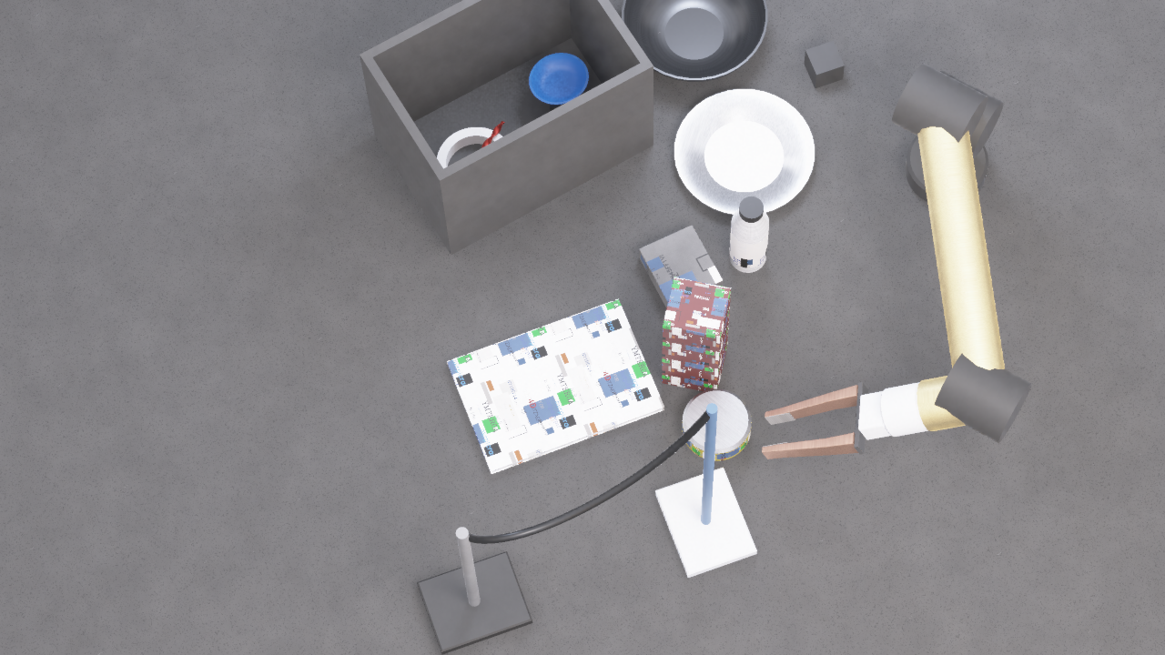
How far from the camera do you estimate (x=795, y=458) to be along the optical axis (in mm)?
3655

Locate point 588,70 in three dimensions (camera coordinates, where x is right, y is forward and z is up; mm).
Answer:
(8, 3865, 335)

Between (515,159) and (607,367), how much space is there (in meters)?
0.287

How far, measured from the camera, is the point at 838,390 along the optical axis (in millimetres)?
3542

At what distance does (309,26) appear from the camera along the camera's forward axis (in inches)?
153.60

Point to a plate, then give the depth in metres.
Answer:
(744,150), 3.815 metres

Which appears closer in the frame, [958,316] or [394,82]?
[958,316]

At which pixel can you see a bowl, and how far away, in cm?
[558, 78], 381.4 cm

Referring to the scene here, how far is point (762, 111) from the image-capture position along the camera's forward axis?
12.560 feet

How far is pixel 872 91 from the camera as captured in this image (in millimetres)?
3848

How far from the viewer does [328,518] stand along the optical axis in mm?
3638

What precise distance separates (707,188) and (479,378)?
15.25 inches

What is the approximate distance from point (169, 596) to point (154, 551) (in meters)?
0.061

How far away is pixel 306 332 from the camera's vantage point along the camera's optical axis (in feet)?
12.250

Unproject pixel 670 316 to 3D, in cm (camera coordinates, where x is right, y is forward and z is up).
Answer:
(10.4, 352.9, 1.4)

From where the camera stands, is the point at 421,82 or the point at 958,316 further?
the point at 421,82

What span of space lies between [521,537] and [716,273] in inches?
19.67

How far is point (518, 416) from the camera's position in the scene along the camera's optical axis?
367.2 centimetres
